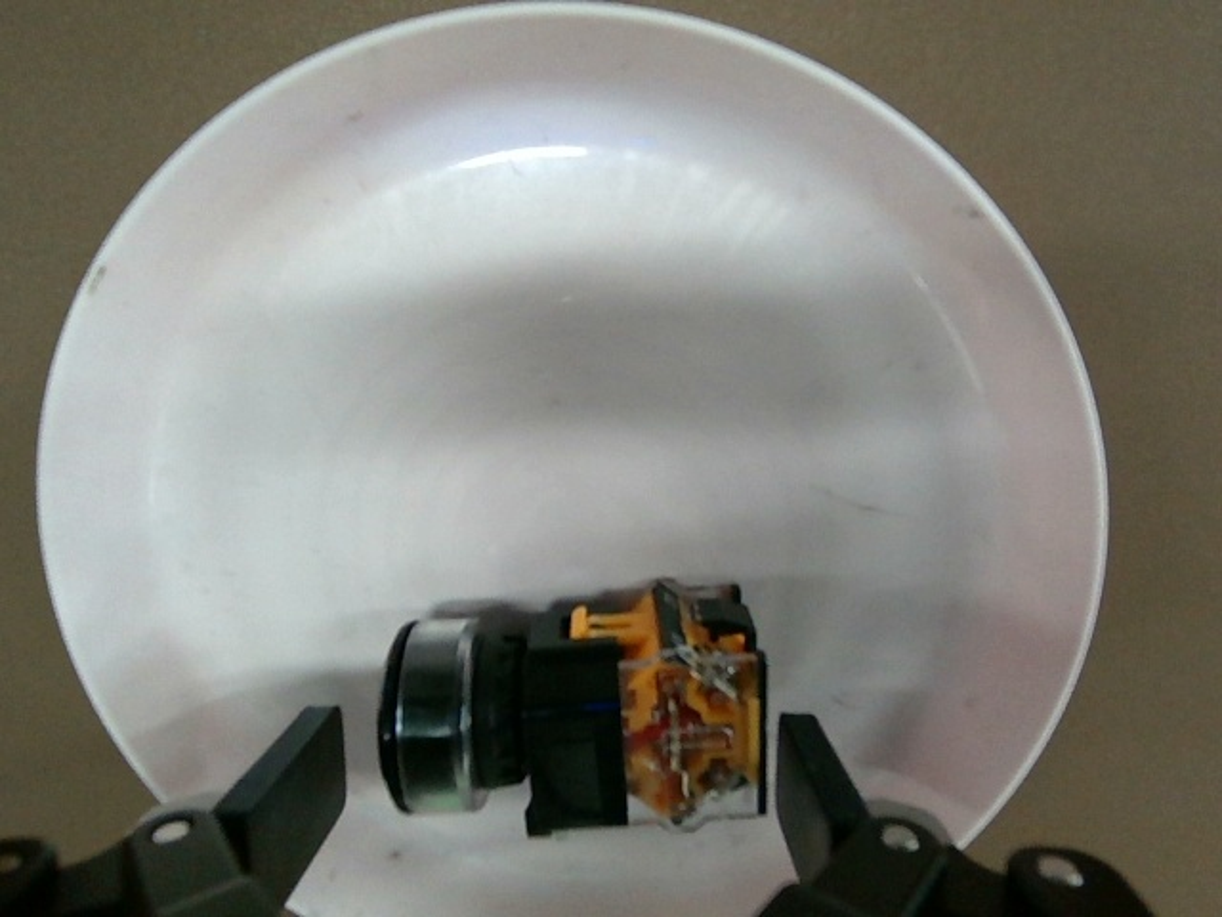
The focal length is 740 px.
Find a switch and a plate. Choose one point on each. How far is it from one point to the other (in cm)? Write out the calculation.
Switch: pixel (583, 721), depth: about 12.4 cm
Plate: pixel (575, 287), depth: about 13.2 cm
Offset in the image plane: about 7.5 cm
Depth offset = 13.2 - 12.4 = 0.8 cm
Distance = sqrt(offset in the image plane^2 + depth offset^2) = sqrt(7.5^2 + 0.8^2) = 7.5 cm
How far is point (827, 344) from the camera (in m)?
0.133
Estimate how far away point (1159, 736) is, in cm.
15.6
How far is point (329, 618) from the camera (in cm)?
15.2
